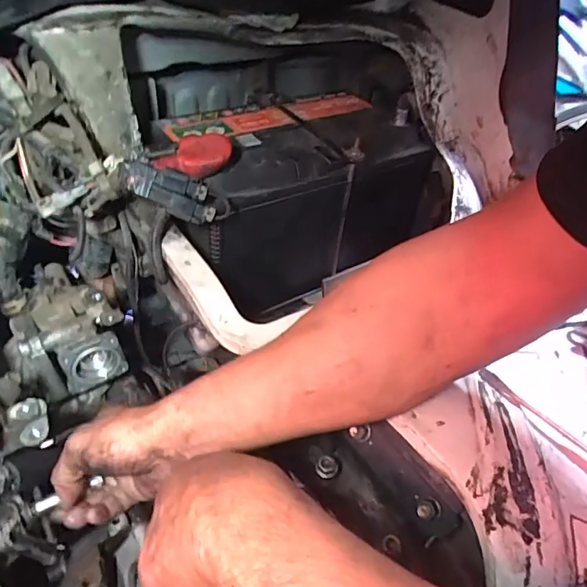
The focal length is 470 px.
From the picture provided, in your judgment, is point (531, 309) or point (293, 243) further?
point (293, 243)

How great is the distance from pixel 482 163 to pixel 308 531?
0.498m

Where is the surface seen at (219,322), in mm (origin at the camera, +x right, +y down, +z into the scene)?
(-61, 24, 384)

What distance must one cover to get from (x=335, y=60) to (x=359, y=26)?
4.73 inches

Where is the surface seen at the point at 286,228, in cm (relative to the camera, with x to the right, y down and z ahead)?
(-0.8, -7.2, 51.4)

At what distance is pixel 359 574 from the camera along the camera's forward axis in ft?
0.648

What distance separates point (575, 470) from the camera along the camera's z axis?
0.307 metres

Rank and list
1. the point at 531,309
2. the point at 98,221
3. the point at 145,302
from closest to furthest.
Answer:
the point at 531,309 < the point at 98,221 < the point at 145,302

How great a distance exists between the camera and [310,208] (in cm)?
51.2

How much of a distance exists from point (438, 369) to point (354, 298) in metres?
0.067

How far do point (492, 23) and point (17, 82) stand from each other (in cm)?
48.4

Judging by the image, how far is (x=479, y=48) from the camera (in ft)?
1.759

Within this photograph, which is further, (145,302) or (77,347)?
(145,302)

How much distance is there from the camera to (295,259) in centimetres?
55.6

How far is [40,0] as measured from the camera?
0.381 meters

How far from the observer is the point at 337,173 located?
19.49 inches

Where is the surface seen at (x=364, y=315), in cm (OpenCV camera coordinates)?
(4.4, 1.3, 28.9)

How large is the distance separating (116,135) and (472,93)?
16.22 inches

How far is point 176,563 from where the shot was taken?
24.9 centimetres

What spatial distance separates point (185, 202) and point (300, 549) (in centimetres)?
28.7

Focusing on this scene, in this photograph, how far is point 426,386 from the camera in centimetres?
29.0

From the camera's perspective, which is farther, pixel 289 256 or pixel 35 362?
pixel 289 256

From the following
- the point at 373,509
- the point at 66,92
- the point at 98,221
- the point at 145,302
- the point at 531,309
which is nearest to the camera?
the point at 531,309
